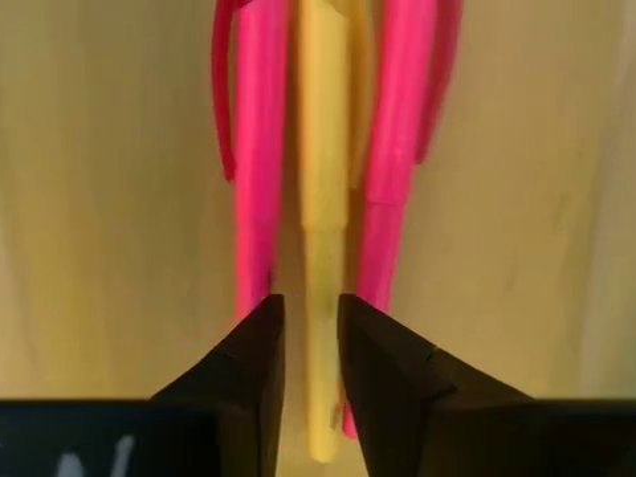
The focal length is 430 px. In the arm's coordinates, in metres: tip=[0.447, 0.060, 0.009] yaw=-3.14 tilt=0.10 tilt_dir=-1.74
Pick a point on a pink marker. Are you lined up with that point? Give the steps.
Pink marker: at (255, 166)
Spot straight below the gripper: (313, 311)
Gap right in the image ≈ -0.014 m
Gap up in the image ≈ 0.038 m
Image right, in the arm's axes = (cos(yaw), sin(yaw)) = (cos(-3.14), sin(-3.14)) = (-1.000, -0.002)
Image up, in the arm's axes = (-sin(yaw), cos(yaw)) = (0.002, -1.000)
Move = gap right · image right + gap up · image up = -0.014 · (-1.000, -0.002) + 0.038 · (0.002, -1.000) = (0.014, -0.038) m
New position = tip + move = (0.447, 0.060) + (0.014, -0.038) = (0.461, 0.022) m
Distance to move = √(0.014² + (-0.038)²) = 0.040 m
Lined up (within 0.02 m)? 0.040 ≥ 0.02, so no
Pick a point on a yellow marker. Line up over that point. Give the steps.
Yellow marker: at (334, 39)
Spot straight below the gripper: (313, 311)
Gap right in the image ≈ 0.003 m
Gap up in the image ≈ 0.065 m
Image right, in the arm's axes = (cos(yaw), sin(yaw)) = (cos(-3.14), sin(-3.14)) = (-1.000, -0.002)
Image up, in the arm's axes = (-sin(yaw), cos(yaw)) = (0.002, -1.000)
Move = gap right · image right + gap up · image up = 0.003 · (-1.000, -0.002) + 0.065 · (0.002, -1.000) = (-0.003, -0.065) m
New position = tip + move = (0.447, 0.060) + (-0.003, -0.065) = (0.444, -0.005) m
Distance to move = √((-0.003)² + (-0.065)²) = 0.065 m
Lined up to begin with (within 0.02 m)? 0.065 ≥ 0.02, so no
